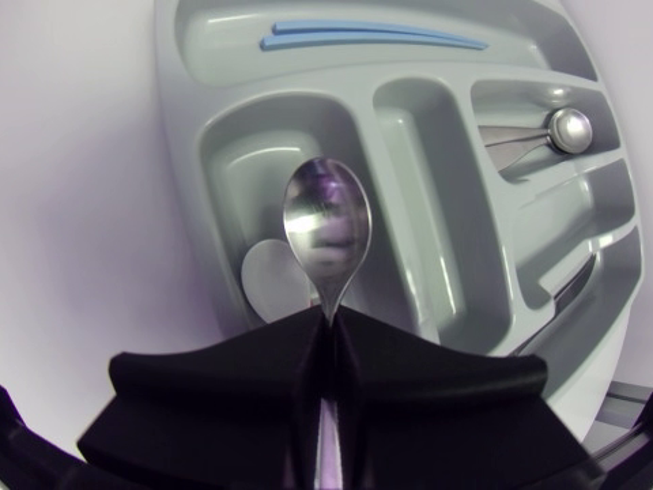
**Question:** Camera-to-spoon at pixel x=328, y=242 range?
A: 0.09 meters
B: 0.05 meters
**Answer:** A

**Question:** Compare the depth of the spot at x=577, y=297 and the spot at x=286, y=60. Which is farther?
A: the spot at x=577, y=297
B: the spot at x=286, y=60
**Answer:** A

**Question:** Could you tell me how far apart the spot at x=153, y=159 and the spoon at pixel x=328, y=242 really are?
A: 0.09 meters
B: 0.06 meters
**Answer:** A

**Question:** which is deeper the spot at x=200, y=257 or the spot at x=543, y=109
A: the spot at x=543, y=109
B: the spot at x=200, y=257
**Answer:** A

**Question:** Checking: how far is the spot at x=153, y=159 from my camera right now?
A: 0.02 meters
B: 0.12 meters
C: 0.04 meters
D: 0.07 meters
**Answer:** B

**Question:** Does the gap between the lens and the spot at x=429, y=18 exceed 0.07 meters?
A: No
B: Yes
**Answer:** B

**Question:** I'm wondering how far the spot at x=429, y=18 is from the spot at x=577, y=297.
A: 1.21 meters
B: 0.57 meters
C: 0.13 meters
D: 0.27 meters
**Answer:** D

